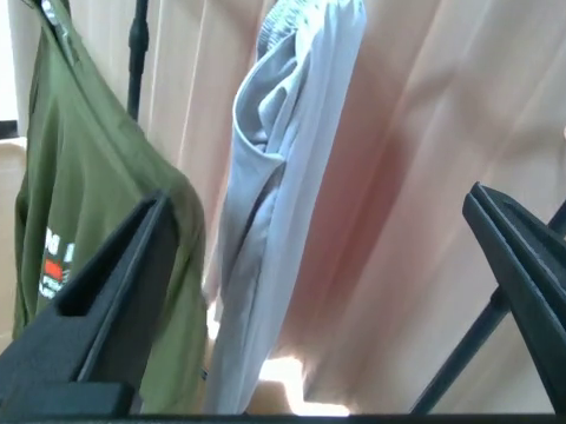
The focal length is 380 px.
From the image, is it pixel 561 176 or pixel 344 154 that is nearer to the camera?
pixel 561 176

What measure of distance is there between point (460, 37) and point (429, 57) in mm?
52

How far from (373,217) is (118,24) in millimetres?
793

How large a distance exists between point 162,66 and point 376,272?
709 mm

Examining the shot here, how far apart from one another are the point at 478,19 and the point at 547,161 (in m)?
0.234

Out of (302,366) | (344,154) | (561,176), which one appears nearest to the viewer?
(561,176)

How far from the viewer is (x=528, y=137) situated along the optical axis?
54.3cm

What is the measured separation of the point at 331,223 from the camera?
800 millimetres

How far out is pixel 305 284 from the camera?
0.897m

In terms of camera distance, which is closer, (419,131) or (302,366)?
(419,131)

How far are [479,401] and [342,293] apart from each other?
13.21 inches

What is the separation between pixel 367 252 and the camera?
2.536ft

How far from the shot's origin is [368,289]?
0.796 metres

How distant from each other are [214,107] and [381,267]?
50.7 cm

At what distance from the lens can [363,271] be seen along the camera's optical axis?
0.789m

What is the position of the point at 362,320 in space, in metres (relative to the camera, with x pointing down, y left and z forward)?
(0.241, -0.176, 0.831)

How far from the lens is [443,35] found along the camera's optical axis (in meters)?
0.573

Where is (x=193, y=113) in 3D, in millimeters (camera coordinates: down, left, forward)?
(-227, 205, 887)

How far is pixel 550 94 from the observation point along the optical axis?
512 mm

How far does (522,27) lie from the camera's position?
0.509m

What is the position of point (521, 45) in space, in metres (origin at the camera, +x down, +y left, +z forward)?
(-0.236, -0.338, 0.516)

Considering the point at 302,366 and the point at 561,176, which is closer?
the point at 561,176

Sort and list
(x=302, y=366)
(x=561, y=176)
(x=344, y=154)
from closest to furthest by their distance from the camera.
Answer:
(x=561, y=176)
(x=344, y=154)
(x=302, y=366)
